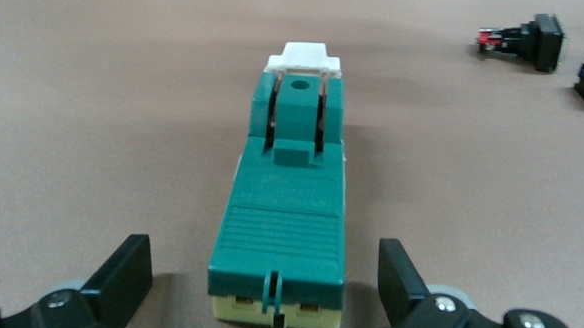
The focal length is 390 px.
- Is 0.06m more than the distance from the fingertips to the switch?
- Yes
